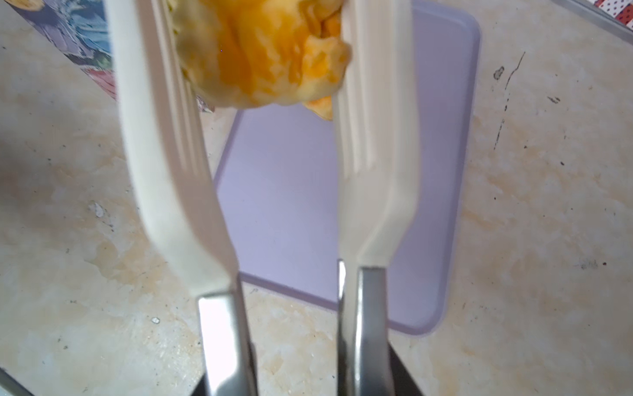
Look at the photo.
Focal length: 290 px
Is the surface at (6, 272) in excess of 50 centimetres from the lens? no
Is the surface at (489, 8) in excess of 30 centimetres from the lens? yes
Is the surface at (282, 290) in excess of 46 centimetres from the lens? no
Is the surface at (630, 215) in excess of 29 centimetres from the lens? yes
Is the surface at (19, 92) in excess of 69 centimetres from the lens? no
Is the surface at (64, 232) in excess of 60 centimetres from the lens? no
